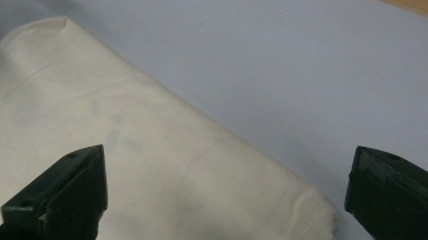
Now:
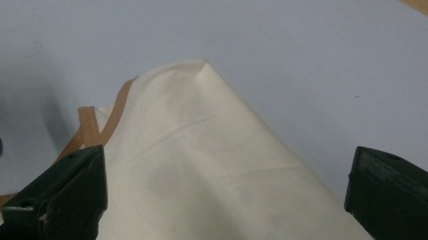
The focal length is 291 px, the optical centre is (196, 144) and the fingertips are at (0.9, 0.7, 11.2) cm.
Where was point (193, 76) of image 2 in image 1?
[57, 32]
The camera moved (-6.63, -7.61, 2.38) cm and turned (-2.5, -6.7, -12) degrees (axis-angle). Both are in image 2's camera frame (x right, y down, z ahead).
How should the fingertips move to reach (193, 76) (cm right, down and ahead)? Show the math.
Match in image 1: (57, 32)
Lens distortion: small
Without the rotation = (57, 32) rotated by (2.5, 6.7, 12) degrees = (121, 0)
Parallax in y = 0 - 76 = -76 px
Pixels from centre = 0 - 144 = -144 px
Depth = (focal length * move down - pixels from centre * move ahead) / parallax = (291 * (-7.61) - (-144) * 2.38) / (-76) = (-2214.51 - (-342.72)) / (-76) = -1871.79 / (-76) = 24.6 cm
Right of the camera = (x - centre x) * depth / focal length = (193 - 196) * 24.6 / 291 = -0.3 cm
Down from the camera = (y - centre y) * depth / focal length = (76 - 144) * 24.6 / 291 = -5.7 cm
Offset = (right, down, depth) - fingertips = (-0.3, -5.7, 24.6) - (0.9, 0.7, 11.2) = (-1.2, -6.4, 13.4) cm
Between the fingers? no
